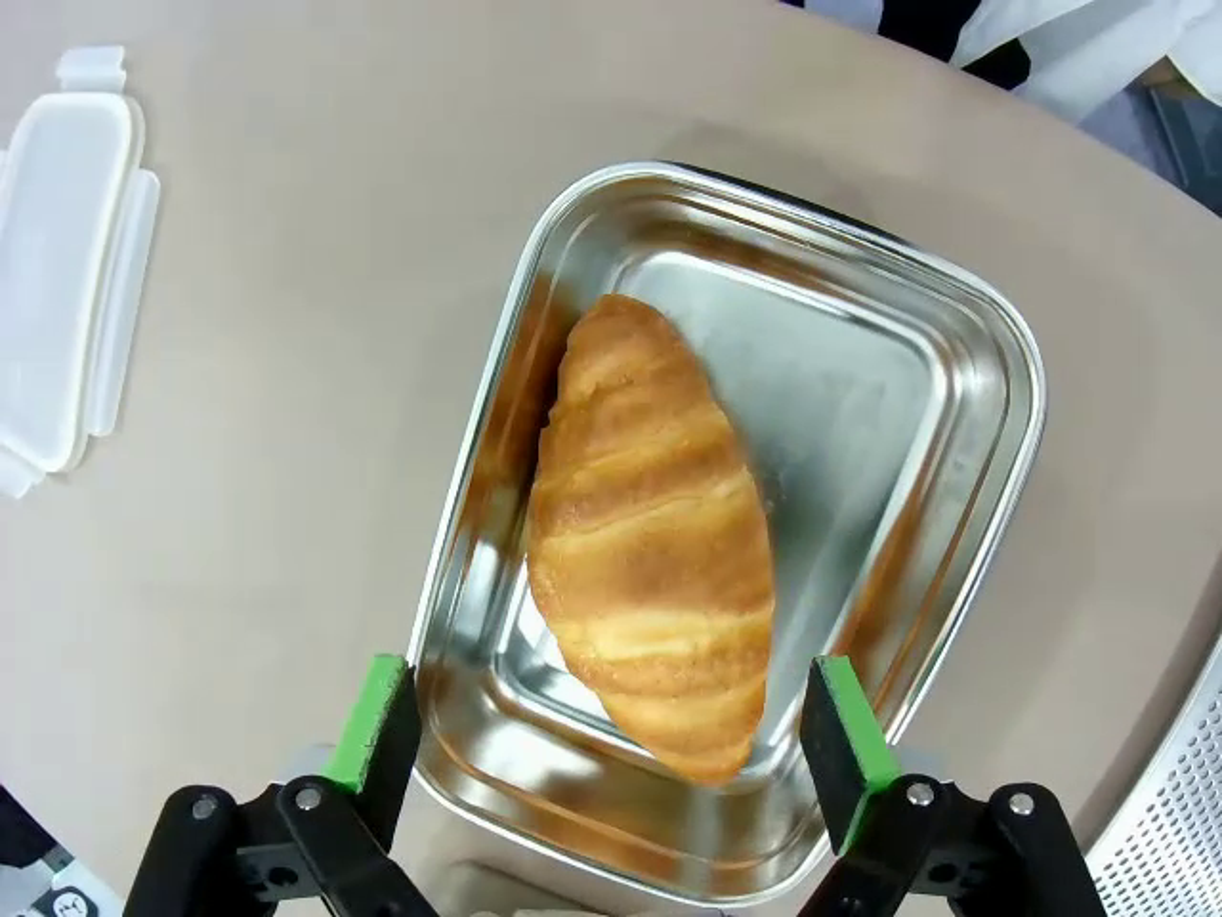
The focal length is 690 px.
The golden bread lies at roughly 17.0 cm from the camera.
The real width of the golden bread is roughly 6.5 cm.
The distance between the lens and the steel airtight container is 18.0 cm.
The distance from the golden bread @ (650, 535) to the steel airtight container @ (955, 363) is 10.1 cm.
